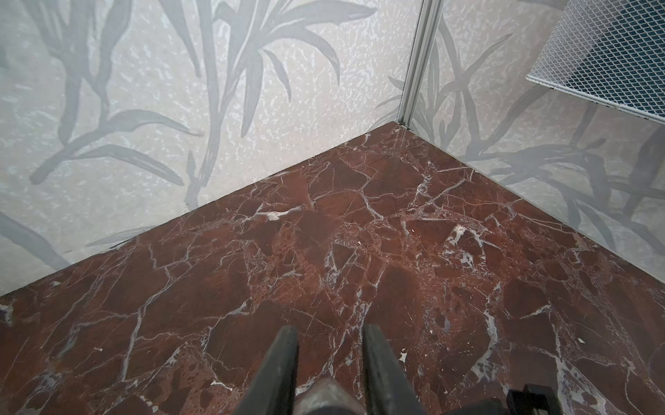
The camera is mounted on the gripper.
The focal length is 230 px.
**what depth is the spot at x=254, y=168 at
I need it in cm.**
It's 50.2cm away.

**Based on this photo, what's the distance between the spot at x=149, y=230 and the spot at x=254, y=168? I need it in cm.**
Close to 21.4cm.

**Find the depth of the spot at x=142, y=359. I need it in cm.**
Approximately 28.7cm.

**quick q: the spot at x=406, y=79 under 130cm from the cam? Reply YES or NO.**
YES

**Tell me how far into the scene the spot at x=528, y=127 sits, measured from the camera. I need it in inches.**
19.5in or so.

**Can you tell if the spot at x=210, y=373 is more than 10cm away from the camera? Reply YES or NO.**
YES

